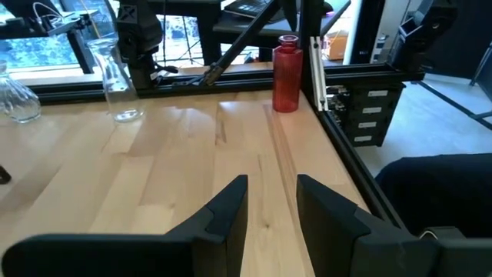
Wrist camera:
Set the gripper width for the red vase: how wide is it?
A: 4.9 cm
B: 3.1 cm
Answer: A: 4.9 cm
What is the true length of the red vase, not its size in pixels?
A: 1.5 cm
B: 13.7 cm
C: 3.1 cm
D: 6.5 cm
Answer: B: 13.7 cm
